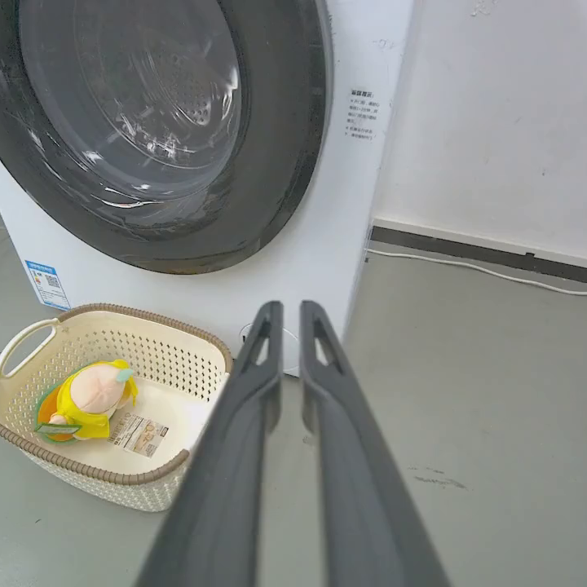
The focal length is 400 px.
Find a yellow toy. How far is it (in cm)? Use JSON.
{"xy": [81, 402], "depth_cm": 52.2}
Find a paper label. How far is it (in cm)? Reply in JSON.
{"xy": [41, 271], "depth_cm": 73.0}
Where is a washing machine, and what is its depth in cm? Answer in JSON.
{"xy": [175, 119], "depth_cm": 52.6}
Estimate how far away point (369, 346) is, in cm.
79.9
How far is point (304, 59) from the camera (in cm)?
35.3
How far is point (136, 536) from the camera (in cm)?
51.8
